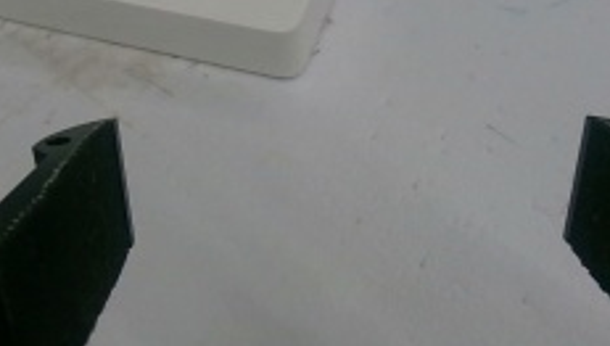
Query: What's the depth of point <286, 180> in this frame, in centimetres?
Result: 23.2 centimetres
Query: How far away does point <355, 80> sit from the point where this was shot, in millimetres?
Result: 257 millimetres
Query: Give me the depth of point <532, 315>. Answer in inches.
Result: 7.9 inches
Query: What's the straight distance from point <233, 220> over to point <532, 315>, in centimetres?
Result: 11.4 centimetres
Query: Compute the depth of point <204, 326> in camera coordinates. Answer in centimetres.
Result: 20.2 centimetres
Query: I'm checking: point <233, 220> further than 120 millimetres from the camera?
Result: yes
